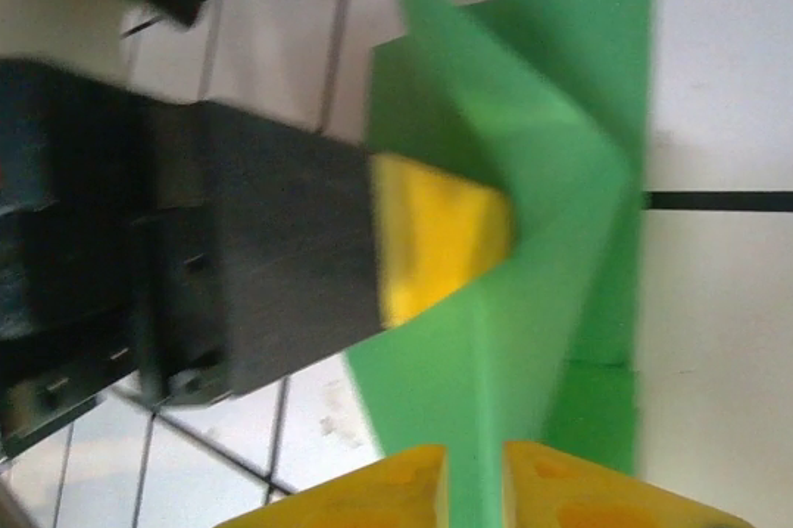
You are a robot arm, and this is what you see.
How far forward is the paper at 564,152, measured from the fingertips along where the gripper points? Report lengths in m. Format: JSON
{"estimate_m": 0.065}
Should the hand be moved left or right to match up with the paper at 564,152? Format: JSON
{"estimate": "right"}
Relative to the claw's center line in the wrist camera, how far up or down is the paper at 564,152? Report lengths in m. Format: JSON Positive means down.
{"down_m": -0.034}
